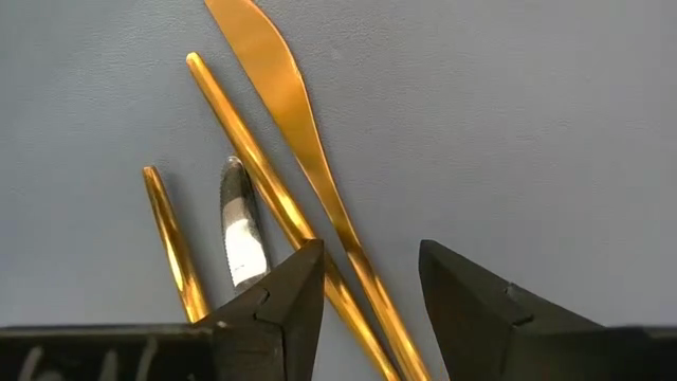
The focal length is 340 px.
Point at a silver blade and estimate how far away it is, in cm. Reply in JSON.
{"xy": [243, 242], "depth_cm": 11.3}
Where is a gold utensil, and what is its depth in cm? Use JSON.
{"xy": [276, 195], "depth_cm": 11.1}
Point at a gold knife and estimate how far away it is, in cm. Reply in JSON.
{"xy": [257, 42], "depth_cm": 10.3}
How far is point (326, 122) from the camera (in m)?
0.11
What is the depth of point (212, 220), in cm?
11.8
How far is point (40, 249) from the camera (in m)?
0.13
